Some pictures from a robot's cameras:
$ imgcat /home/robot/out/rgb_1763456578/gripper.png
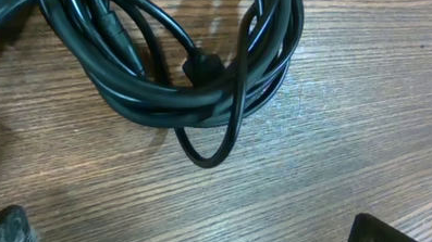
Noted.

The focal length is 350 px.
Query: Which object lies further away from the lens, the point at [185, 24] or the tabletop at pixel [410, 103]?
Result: The tabletop at pixel [410, 103].
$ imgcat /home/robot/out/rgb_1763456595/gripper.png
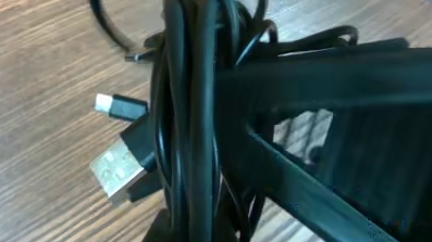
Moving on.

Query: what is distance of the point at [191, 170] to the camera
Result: About 3 inches.
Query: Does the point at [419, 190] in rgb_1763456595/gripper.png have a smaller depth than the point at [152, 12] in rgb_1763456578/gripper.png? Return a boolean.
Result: True
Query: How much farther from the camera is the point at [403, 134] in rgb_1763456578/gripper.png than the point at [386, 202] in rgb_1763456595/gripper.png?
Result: 5 inches.
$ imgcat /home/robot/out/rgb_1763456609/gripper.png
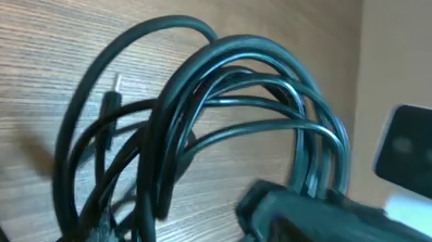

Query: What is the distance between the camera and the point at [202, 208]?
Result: About 15 inches.
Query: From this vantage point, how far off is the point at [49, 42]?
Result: About 9 inches.
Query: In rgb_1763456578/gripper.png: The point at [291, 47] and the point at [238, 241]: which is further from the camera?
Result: The point at [238, 241].
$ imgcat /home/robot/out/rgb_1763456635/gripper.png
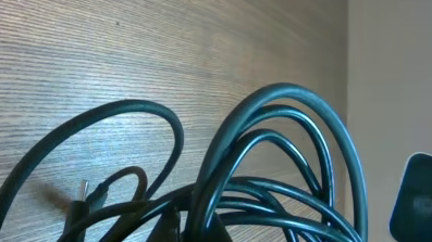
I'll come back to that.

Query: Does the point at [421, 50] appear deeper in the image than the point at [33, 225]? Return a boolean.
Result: True
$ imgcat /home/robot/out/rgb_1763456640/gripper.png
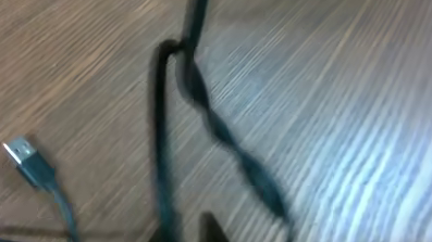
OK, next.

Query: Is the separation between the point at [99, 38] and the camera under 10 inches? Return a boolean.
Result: True
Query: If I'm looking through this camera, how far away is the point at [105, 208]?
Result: About 7 inches.
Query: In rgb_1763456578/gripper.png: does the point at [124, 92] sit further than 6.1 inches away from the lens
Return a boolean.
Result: False
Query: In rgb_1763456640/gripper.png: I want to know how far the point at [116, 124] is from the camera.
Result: About 8 inches.
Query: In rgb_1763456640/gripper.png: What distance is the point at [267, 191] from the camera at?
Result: About 9 inches.
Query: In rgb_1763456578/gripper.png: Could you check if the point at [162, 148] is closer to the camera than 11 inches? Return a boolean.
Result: True
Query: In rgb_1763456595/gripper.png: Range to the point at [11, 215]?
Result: About 8 inches.
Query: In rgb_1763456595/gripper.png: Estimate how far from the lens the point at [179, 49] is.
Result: About 3 inches.
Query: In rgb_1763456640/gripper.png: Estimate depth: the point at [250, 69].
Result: About 10 inches.
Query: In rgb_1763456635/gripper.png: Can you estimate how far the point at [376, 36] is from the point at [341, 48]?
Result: About 4 inches.
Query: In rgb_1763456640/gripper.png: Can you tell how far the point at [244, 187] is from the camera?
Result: About 9 inches.
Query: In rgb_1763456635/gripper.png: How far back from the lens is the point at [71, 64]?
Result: About 9 inches.
